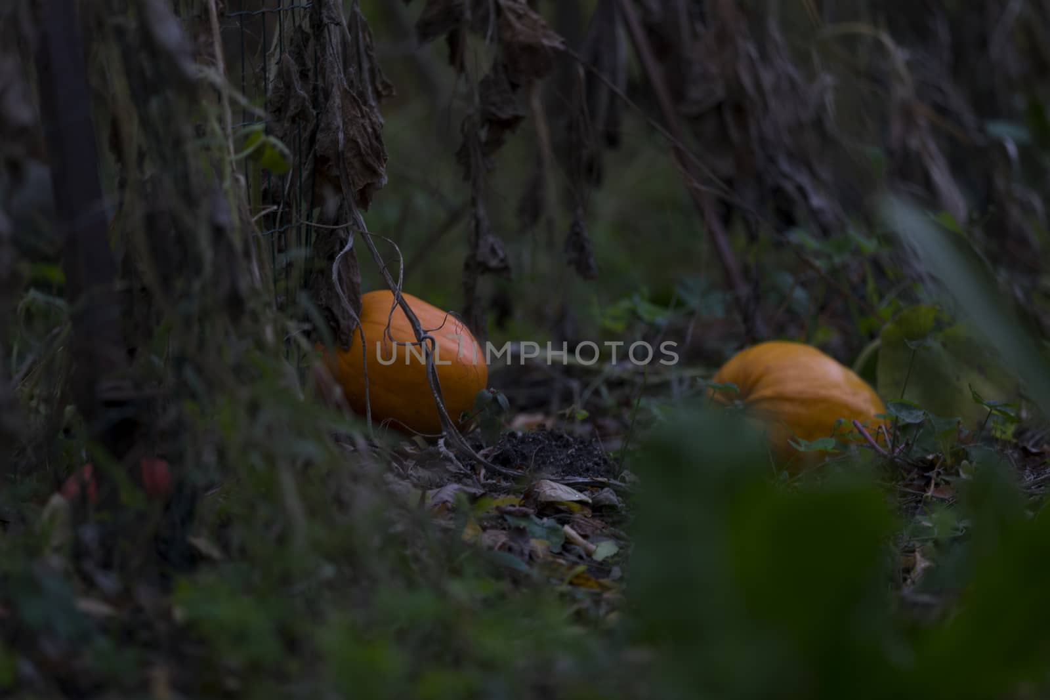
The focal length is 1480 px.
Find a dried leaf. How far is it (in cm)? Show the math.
Position in the image: (581, 248)
Edge pixels: (577, 208), (586, 278)
Size in the image = √((586 - 577)² + (278 - 208)²) = 71 px
Physical size ≈ 10.0 cm
Depth = focal length × physical size / size in the image = 1480 × 10.0 / 71 = 208.5 cm
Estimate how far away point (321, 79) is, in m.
1.738
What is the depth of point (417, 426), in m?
1.847
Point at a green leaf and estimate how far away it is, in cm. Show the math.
Position in the image: (939, 364)
Edge pixels: (881, 337), (1016, 397)
Size in the image = √((1016 - 881)² + (397 - 337)²) = 148 px
Physical size ≈ 20.5 cm
Depth = focal length × physical size / size in the image = 1480 × 20.5 / 148 = 205.0 cm
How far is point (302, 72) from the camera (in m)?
1.752
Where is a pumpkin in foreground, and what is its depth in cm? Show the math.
Position in the image: (798, 393)
Edge pixels: (718, 370), (882, 421)
Size in the image = √((882 - 718)² + (421 - 370)²) = 172 px
Physical size ≈ 23.4 cm
Depth = focal length × physical size / size in the image = 1480 × 23.4 / 172 = 201.3 cm
